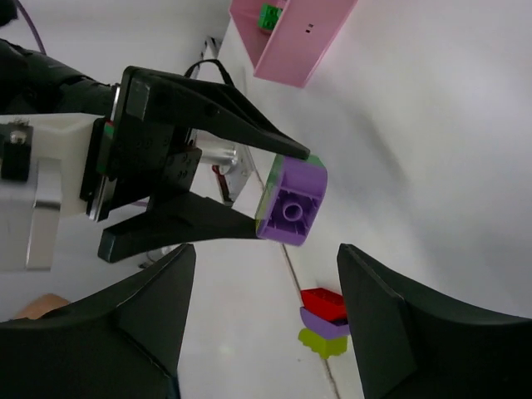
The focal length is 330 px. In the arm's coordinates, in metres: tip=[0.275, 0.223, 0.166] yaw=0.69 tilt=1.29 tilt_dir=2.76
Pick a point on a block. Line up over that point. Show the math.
Block: at (293, 204)
Spot straight below the gripper: (473, 249)
Gap right in the image ~ -0.042 m
Gap up in the image ~ 0.031 m
Image right, in the arm's axes = (cos(yaw), sin(yaw)) = (cos(0.69), sin(0.69)) = (0.771, 0.637)
Image up, in the arm's axes = (-sin(yaw), cos(yaw)) = (-0.637, 0.771)
Move = gap right * image right + gap up * image up = -0.042 * (0.771, 0.637) + 0.031 * (-0.637, 0.771) = (-0.052, -0.003) m
New position = tip + move = (0.275, 0.223) + (-0.052, -0.003) = (0.223, 0.220) m
Distance to move = sqrt((-0.052)**2 + (-0.003)**2) = 0.052 m
Already lined up (within 0.02 m)? 0.052 >= 0.02, so no
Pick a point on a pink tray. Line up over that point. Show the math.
Pink tray: at (291, 46)
Spot straight below the gripper: (473, 249)
Gap right in the image ~ -0.155 m
Gap up in the image ~ 0.238 m
Image right, in the arm's axes = (cos(yaw), sin(yaw)) = (cos(0.69), sin(0.69)) = (0.771, 0.637)
Image up, in the arm's axes = (-sin(yaw), cos(yaw)) = (-0.637, 0.771)
Move = gap right * image right + gap up * image up = -0.155 * (0.771, 0.637) + 0.238 * (-0.637, 0.771) = (-0.271, 0.085) m
New position = tip + move = (0.275, 0.223) + (-0.271, 0.085) = (0.004, 0.308) m
Distance to move = sqrt((-0.271)**2 + 0.085**2) = 0.284 m
Already lined up (within 0.02 m)? 0.284 >= 0.02, so no
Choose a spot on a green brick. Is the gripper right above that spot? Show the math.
Green brick: at (268, 15)
Spot straight below the gripper: (473, 249)
Gap right in the image ~ -0.227 m
Gap up in the image ~ 0.334 m
Image right, in the arm's axes = (cos(yaw), sin(yaw)) = (cos(0.69), sin(0.69)) = (0.771, 0.637)
Image up, in the arm's axes = (-sin(yaw), cos(yaw)) = (-0.637, 0.771)
Move = gap right * image right + gap up * image up = -0.227 * (0.771, 0.637) + 0.334 * (-0.637, 0.771) = (-0.388, 0.113) m
New position = tip + move = (0.275, 0.223) + (-0.388, 0.113) = (-0.113, 0.336) m
Distance to move = sqrt((-0.388)**2 + 0.113**2) = 0.404 m
Lined up (within 0.02 m)? 0.404 >= 0.02, so no
